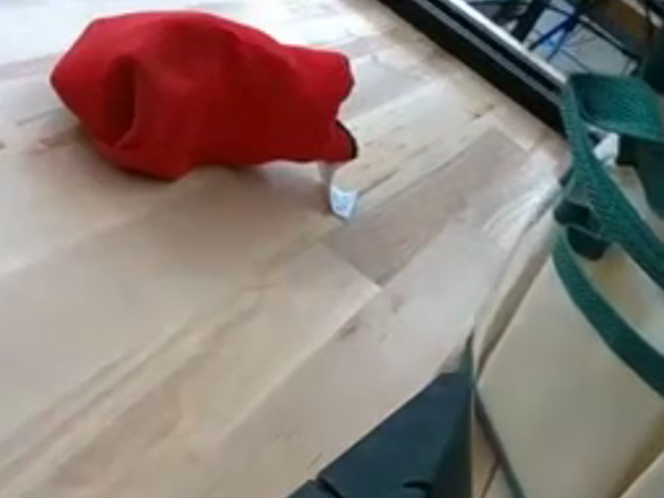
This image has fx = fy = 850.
### Range to the red glove at <201, 87>, in millimeters?
374

### Tell me the distance between the spot at <548, 142> and the red glove at <201, 87>. Give it in millimeters.
391

### Depth-wise, the spot at <217, 381> or the spot at <368, 105>: which comes first?
spot at <217, 381>

### Report the depth value at the spot at <571, 269>. Give it in millimeters.
277

### Quick one: depth of the spot at <420, 24>, in millimeters?
764

### Compute the depth of the spot at <92, 436> in camera coordinates. Give it in millimeters.
270

